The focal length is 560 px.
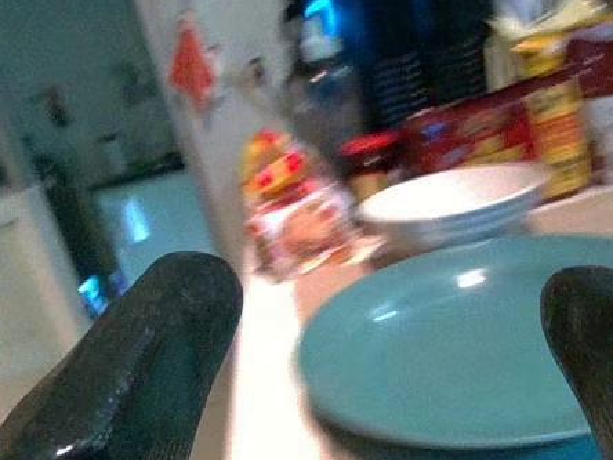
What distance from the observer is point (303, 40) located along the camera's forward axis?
2.102 feet

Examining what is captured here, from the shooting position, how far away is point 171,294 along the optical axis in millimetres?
81

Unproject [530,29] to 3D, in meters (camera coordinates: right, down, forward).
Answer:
(0.275, -0.246, 0.672)

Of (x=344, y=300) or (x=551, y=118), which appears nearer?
(x=344, y=300)

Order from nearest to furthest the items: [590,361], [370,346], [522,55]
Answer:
[590,361] → [370,346] → [522,55]

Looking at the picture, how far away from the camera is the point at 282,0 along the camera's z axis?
76.9 centimetres

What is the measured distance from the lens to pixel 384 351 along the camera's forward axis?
34.7cm

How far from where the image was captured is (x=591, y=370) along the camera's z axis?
85 mm

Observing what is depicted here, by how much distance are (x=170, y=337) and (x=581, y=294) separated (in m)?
0.06

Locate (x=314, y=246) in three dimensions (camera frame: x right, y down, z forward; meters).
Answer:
(0.008, 0.016, 0.543)

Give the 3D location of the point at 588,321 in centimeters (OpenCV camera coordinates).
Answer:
(4.4, 1.4, 8.4)

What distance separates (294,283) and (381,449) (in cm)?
26.8

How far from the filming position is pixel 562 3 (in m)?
0.74

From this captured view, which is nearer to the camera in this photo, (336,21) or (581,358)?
(581,358)

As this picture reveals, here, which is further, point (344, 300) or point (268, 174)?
point (268, 174)

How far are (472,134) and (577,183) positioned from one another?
123 mm

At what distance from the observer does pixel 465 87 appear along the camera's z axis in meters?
0.75

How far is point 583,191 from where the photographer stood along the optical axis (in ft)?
1.85

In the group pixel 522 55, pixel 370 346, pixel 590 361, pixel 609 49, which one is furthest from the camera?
pixel 522 55

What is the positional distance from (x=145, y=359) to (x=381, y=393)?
254 millimetres

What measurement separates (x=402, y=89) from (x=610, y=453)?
709 mm

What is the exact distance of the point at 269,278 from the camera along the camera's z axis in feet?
1.84

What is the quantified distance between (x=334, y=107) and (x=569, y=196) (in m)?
0.27
